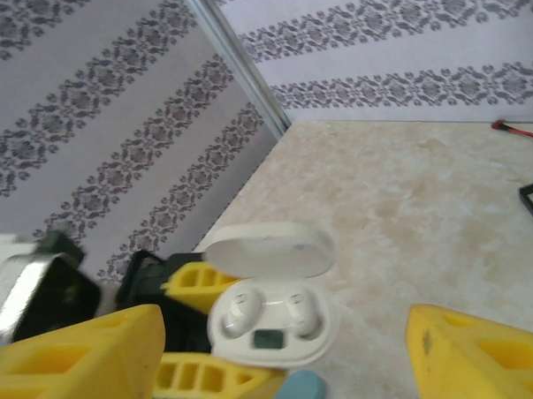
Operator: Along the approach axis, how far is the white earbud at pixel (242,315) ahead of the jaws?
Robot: 0.046 m
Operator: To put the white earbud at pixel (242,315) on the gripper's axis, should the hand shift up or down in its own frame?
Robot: down
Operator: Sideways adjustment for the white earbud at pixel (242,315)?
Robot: 0.018 m left
